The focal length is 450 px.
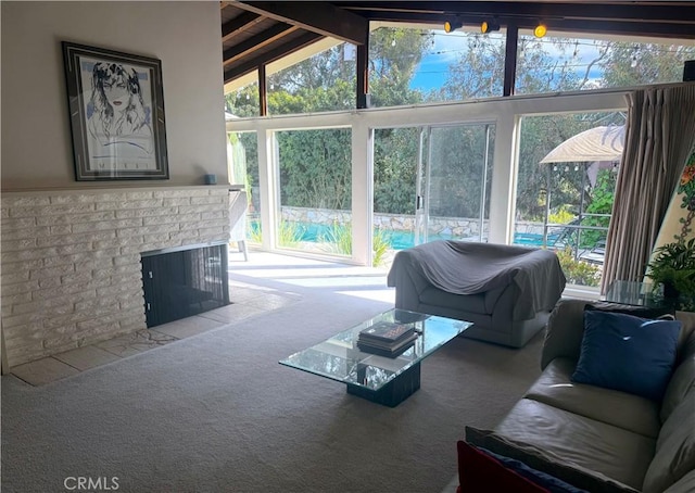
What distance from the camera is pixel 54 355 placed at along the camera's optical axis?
132 inches

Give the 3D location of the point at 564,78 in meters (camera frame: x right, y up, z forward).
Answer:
(2.25, 1.75, 4.68)

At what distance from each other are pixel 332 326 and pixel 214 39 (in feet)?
9.57

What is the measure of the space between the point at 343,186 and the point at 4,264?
4.35 meters

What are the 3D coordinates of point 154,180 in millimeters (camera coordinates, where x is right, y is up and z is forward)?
(-1690, 576, 3945)

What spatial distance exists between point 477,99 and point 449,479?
168 inches

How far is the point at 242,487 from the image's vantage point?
6.46ft

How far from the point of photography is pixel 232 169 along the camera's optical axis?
7609mm

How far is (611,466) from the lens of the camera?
1.53 meters

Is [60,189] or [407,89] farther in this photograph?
[407,89]

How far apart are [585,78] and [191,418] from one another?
4.73 meters

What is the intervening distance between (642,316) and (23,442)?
3170 mm

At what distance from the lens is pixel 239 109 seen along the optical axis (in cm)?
734

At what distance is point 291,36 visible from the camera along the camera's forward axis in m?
6.40

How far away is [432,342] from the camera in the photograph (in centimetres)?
275

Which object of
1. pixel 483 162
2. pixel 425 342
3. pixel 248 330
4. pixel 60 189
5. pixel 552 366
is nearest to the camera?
pixel 552 366

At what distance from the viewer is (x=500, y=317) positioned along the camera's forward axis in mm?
3477

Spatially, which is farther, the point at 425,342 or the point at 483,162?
the point at 483,162

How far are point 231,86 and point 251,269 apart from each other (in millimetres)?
3108

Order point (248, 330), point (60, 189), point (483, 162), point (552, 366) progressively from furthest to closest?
point (483, 162), point (248, 330), point (60, 189), point (552, 366)

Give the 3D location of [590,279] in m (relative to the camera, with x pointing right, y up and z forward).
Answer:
(2.65, -0.36, 4.91)

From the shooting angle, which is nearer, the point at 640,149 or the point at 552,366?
the point at 552,366

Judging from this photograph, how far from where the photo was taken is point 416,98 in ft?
18.6
